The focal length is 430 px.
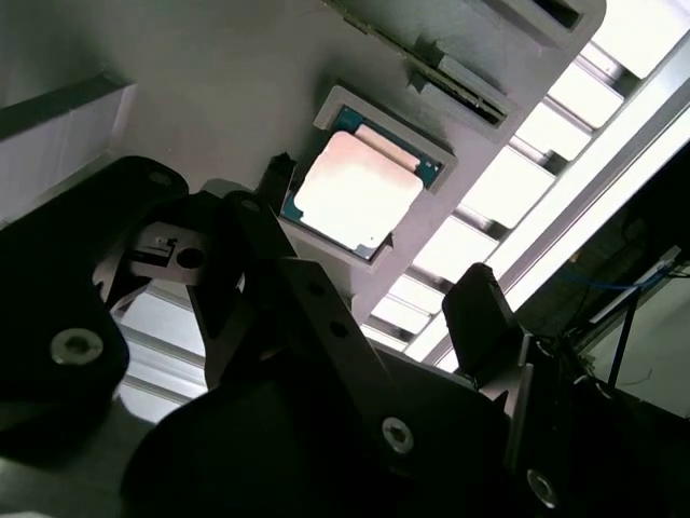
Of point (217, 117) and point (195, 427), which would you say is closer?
point (195, 427)

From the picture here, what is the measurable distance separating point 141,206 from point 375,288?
0.471 ft

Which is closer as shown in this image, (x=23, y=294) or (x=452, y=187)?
(x=23, y=294)

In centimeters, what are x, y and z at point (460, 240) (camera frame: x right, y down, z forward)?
(5.8, -0.8, 21.0)

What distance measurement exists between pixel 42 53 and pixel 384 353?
0.567ft

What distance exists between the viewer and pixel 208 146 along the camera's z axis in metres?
0.180

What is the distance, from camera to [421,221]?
0.647 ft

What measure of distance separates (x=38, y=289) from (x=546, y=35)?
0.509 ft

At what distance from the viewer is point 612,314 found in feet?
3.577

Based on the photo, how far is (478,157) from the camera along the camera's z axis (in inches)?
7.11

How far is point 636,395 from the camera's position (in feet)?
4.217

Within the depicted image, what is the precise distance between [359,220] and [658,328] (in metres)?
1.281

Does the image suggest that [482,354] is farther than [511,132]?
No

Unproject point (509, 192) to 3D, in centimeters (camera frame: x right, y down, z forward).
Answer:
(7.6, -3.0, 19.6)

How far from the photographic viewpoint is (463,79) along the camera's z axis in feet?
0.465

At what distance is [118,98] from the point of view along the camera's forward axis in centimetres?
16.3

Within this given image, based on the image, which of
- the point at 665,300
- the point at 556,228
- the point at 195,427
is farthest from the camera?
the point at 665,300

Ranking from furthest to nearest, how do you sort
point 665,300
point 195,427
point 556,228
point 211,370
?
point 665,300, point 556,228, point 211,370, point 195,427

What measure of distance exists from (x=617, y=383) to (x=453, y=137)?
1.390 meters

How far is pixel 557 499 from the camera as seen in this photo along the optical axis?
0.221 ft

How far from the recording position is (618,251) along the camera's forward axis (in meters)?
1.150

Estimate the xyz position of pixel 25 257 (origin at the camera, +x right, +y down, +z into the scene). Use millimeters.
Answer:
(-52, 0, 68)

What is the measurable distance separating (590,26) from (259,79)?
12.2cm
